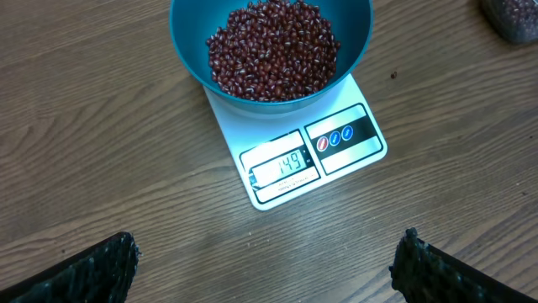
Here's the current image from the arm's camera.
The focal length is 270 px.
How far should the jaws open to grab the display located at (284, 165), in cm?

2.1 cm

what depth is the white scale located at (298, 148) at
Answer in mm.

281 mm

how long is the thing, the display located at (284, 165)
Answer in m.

0.052 m

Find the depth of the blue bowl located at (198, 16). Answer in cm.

25.9 cm

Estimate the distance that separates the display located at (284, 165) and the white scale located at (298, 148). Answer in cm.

2.2 cm

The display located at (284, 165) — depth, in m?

0.279 m

